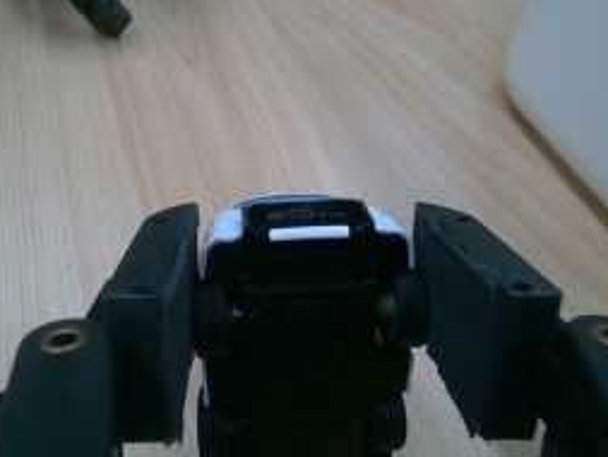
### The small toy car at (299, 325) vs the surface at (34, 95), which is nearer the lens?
The small toy car at (299, 325).

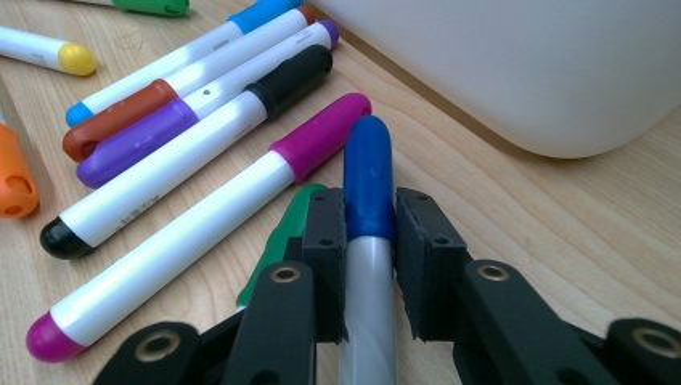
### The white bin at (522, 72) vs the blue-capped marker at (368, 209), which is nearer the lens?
The blue-capped marker.

